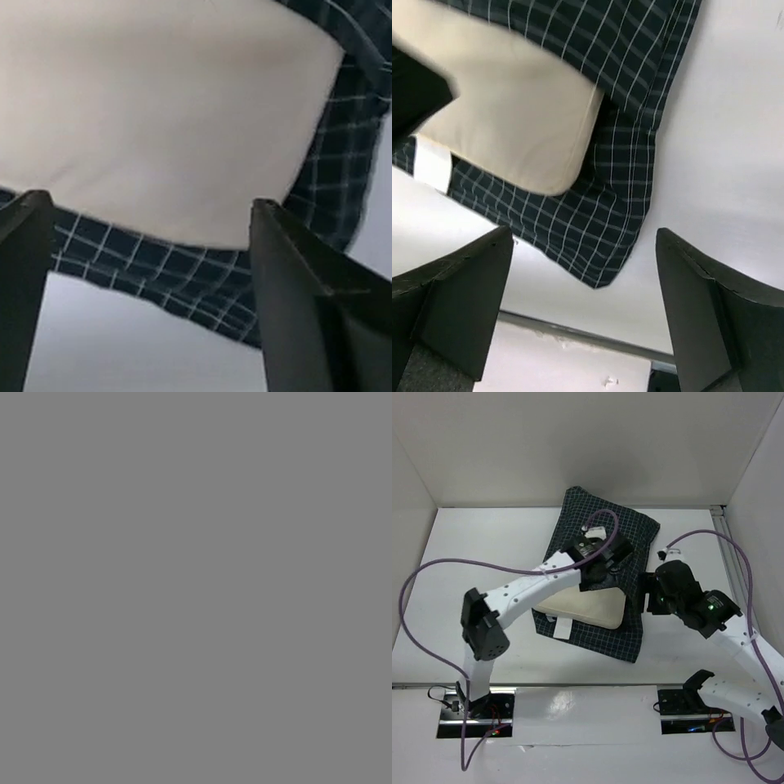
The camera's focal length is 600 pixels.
(1) Judging by depth only, is the point at (182, 309) nearer to the viewer than the point at (20, 171)? Yes or no?
Solution: No.
(2) Of the point at (337, 161) and the point at (66, 388), which one is farther from the camera?
Solution: The point at (66, 388).
(3) Checking: how far is the point at (96, 258) from my camera right now? No need to be exact.
Solution: Roughly 33 centimetres.
(4) Depth of the point at (106, 324) minus depth of the point at (99, 120)? No need to be exact.
Solution: Roughly 14 centimetres.
